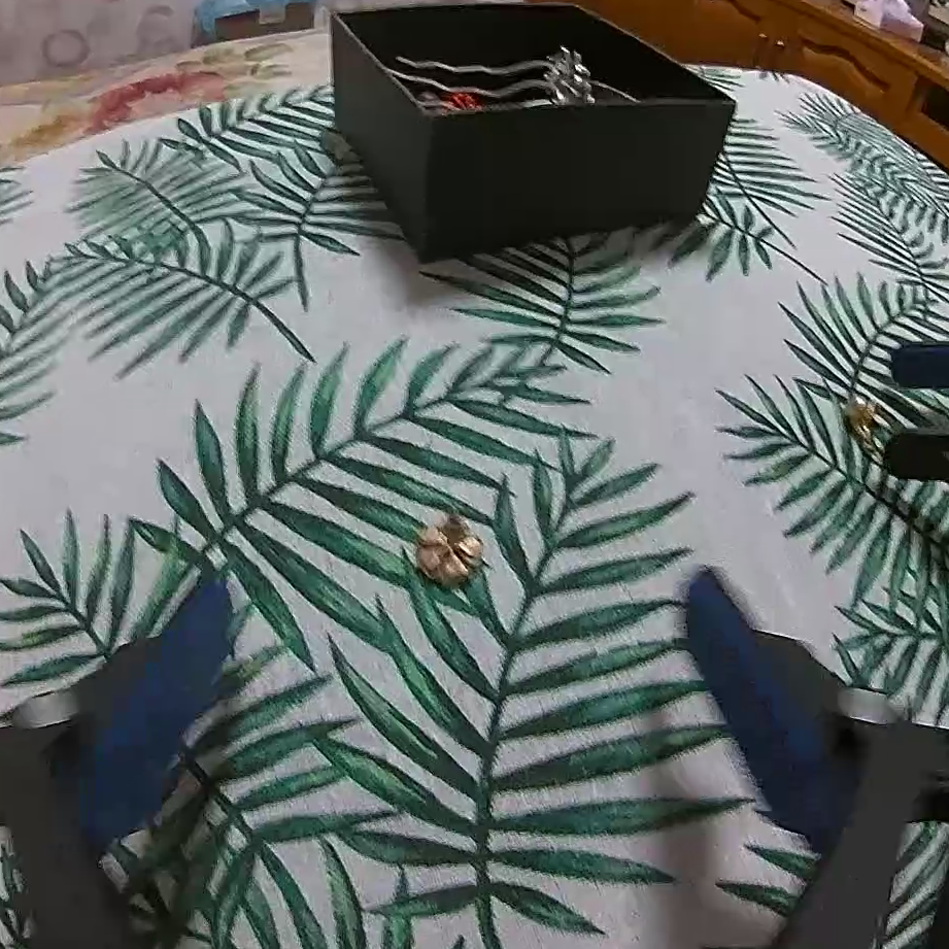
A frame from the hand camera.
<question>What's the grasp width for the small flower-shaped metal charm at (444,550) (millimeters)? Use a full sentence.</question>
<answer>To fit around the small flower-shaped metal charm at (444,550), the fingers should spread 16 millimetres.</answer>
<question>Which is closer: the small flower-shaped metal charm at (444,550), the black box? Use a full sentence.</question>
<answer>From the camera's viewpoint, the closer of the small flower-shaped metal charm at (444,550) and the black box is the small flower-shaped metal charm.</answer>
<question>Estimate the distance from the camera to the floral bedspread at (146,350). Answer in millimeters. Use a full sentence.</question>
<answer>The depth of the floral bedspread at (146,350) is 181 millimetres.</answer>
